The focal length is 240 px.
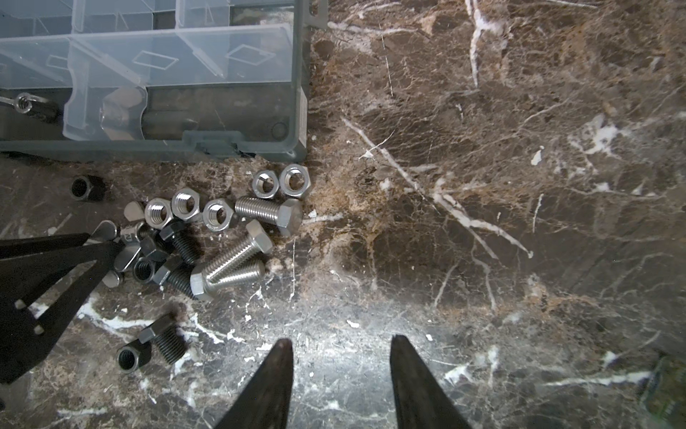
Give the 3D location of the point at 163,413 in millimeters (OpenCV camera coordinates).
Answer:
(-149, 155, 199)

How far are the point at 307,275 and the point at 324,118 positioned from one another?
12.0 cm

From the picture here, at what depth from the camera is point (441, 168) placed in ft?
0.611

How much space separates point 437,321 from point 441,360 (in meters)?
0.027

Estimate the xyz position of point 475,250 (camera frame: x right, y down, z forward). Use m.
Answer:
(0.099, 0.026, 0.181)

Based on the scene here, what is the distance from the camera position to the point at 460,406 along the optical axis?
177 millimetres

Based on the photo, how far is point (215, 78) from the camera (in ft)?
0.646

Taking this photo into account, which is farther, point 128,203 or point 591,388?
point 128,203

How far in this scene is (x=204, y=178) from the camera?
0.205 m

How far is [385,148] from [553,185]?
0.126 m

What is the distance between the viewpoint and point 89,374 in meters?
0.207

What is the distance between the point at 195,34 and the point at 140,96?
97 millimetres

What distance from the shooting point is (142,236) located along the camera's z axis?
19.5 centimetres

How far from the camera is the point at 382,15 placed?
19.7cm

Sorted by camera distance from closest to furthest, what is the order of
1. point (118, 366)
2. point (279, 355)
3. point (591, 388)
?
point (279, 355), point (591, 388), point (118, 366)

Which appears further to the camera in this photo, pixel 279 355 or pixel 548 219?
pixel 548 219

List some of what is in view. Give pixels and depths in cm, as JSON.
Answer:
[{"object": "organiser box", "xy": [222, 146], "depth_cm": 15.6}]

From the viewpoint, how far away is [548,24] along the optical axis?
184mm
